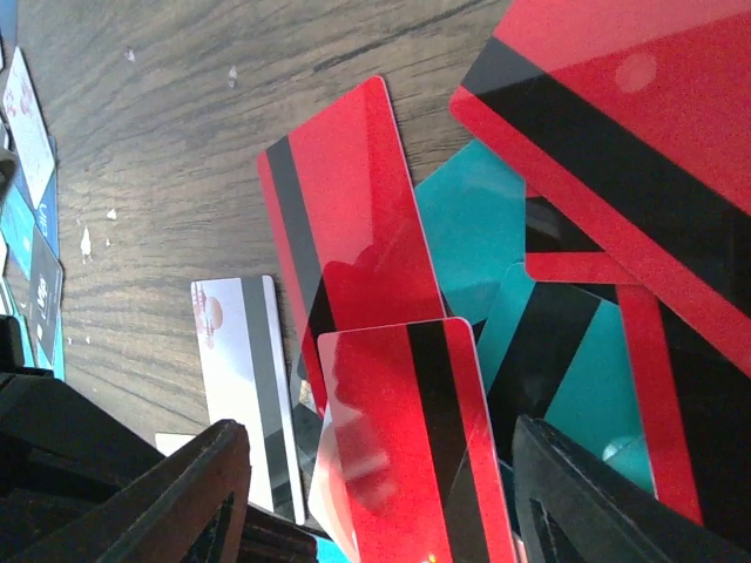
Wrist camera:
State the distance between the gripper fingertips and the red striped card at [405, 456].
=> 1.7 cm
